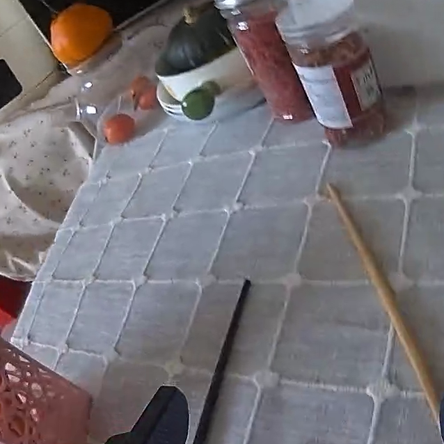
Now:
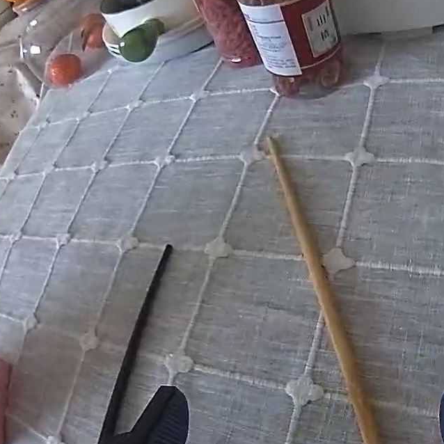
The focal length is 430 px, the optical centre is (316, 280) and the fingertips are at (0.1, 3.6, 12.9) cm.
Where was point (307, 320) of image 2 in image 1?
[379, 332]
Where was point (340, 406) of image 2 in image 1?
[415, 400]
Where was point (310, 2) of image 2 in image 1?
[356, 63]
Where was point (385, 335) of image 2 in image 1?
out of view
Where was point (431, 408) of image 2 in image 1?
out of view
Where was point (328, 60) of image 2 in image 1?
[373, 113]
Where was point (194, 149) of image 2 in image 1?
[260, 197]
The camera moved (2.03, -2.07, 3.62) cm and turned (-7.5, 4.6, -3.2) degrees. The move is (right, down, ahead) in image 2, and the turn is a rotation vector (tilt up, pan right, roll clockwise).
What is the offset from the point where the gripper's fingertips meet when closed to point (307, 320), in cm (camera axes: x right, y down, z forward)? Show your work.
Match in image 1: (379, 332)
Lens distortion: small
Without the rotation = (379, 332) rotated by (7.5, -4.6, 3.2) degrees = (342, 278)
Parallax in y = 278 - 320 = -42 px
Pixels from centre = 278 - 280 = -2 px
Depth = (focal length × move down - pixels from centre × move ahead) / parallax = (430 × (-2.07) - (-2) × 3.62) / (-42) = (-890.1 - (-7.24)) / (-42) = -882.86 / (-42) = 21.0 cm
Right of the camera = (x - centre x) × depth / focal length = (307 - 316) × 21.0 / 430 = -0.4 cm
Down from the camera = (y - centre y) × depth / focal length = (320 - 280) × 21.0 / 430 = 2.0 cm
Offset = (right, down, depth) - fingertips = (-0.4, 2.0, 21.0) - (0.1, 3.6, 12.9) = (-0.5, -1.6, 8.1) cm
Is that point where the fingertips would close? no
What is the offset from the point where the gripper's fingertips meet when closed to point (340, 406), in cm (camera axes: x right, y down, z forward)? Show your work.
Match in image 1: (415, 400)
Lens distortion: small
Without the rotation = (415, 400) rotated by (7.5, -4.6, 3.2) degrees = (372, 344)
Parallax in y = 344 - 406 = -62 px
Pixels from centre = 344 - 280 = 64 px
Depth = (focal length × move down - pixels from centre × move ahead) / parallax = (430 × (-2.07) - 64 × 3.62) / (-62) = (-890.1 - 231.68) / (-62) = -1121.78 / (-62) = 18.1 cm
Right of the camera ≈ 1.0 cm
Down from the camera ≈ 5.5 cm
Offset = (right, down, depth) - fingertips = (1.0, 5.5, 18.1) - (0.1, 3.6, 12.9) = (0.9, 1.9, 5.2) cm
Is that point where the fingertips would close? no
